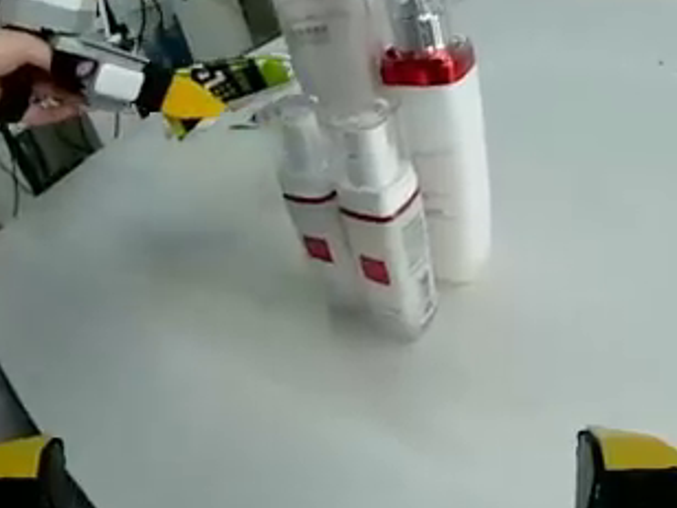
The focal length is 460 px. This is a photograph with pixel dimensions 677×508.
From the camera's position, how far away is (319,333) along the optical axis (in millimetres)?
257

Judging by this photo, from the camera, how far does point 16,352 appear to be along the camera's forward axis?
30.6 cm

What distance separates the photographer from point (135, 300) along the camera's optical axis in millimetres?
321

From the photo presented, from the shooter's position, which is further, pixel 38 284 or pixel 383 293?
pixel 38 284

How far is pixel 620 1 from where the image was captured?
0.630m

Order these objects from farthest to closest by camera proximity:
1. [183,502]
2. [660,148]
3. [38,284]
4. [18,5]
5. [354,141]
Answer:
[38,284] > [660,148] > [18,5] > [183,502] > [354,141]

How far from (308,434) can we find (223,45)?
3.785m

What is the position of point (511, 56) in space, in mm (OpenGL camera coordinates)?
(212, 238, -501)

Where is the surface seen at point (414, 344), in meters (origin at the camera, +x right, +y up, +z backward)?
(0.039, -0.047, -0.235)

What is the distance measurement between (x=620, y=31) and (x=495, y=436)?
0.601 m

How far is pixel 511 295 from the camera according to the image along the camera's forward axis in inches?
9.48

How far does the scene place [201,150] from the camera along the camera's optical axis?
49.9cm

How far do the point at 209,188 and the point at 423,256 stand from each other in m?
0.273

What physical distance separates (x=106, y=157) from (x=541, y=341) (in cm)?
59.4

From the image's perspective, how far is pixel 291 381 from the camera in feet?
0.772

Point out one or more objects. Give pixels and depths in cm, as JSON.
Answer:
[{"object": "red-collared pump bottle", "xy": [440, 159], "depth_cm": 20.4}, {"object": "tall tube", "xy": [330, 16], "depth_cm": 19.7}]

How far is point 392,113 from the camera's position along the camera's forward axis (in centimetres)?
16.7

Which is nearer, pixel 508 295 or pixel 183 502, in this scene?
pixel 183 502
